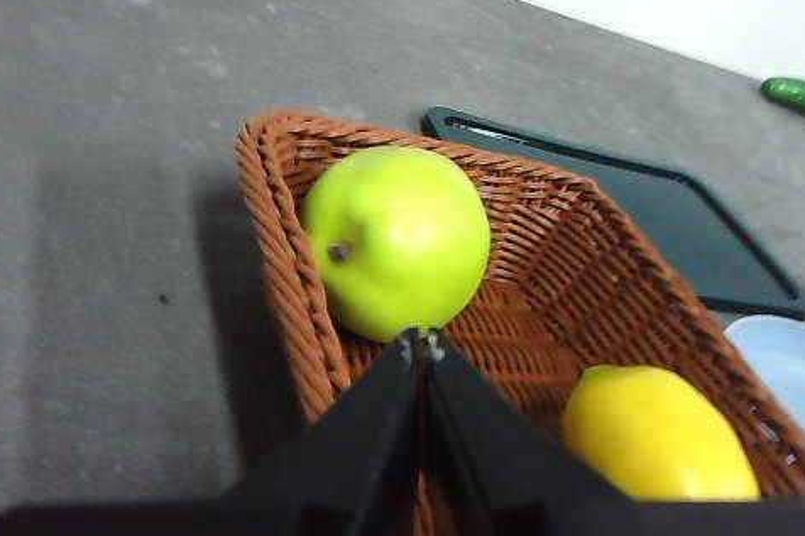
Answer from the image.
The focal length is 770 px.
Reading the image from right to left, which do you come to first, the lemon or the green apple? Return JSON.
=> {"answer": "the lemon"}
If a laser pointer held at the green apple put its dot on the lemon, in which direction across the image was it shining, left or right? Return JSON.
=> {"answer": "right"}
